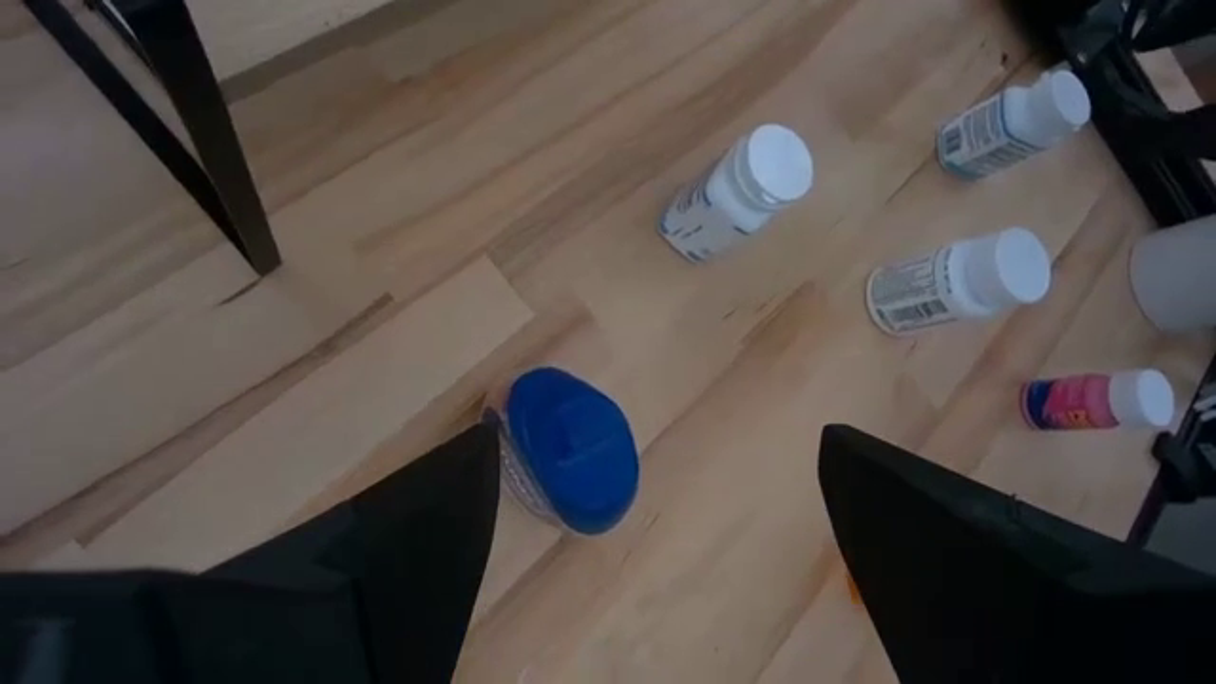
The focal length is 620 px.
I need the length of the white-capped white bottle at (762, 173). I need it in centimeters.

8.9 cm

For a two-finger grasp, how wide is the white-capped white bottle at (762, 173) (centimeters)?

3.9 cm

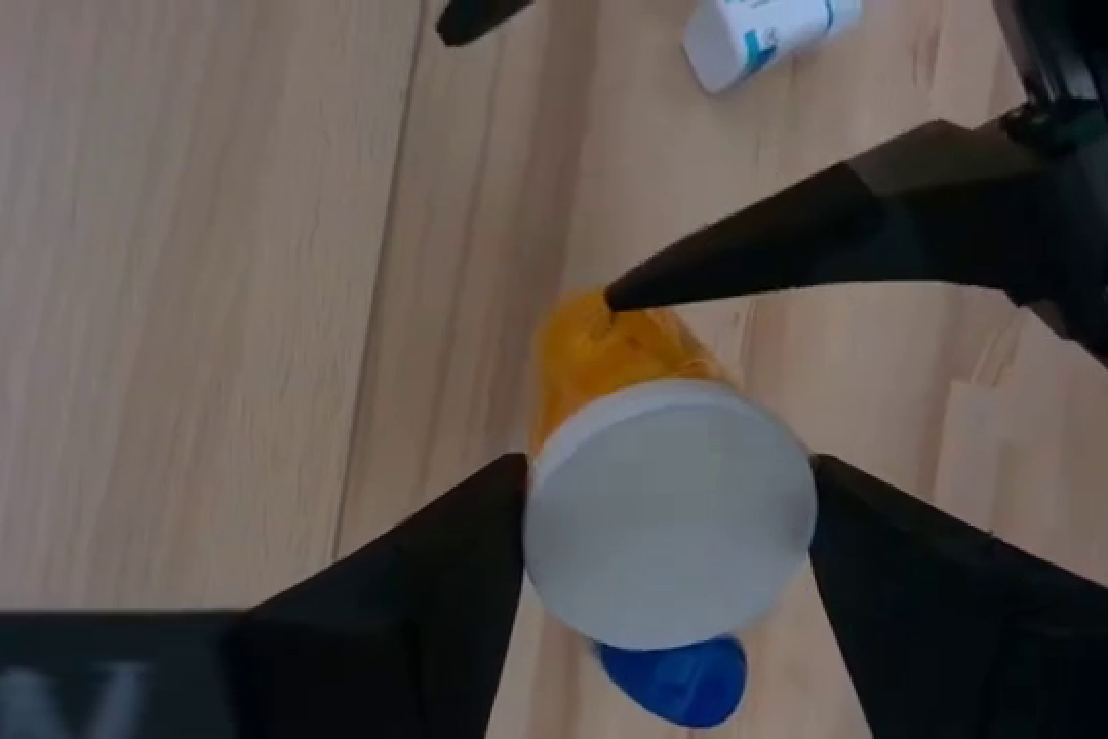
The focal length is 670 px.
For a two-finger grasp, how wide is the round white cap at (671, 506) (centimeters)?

4.3 cm

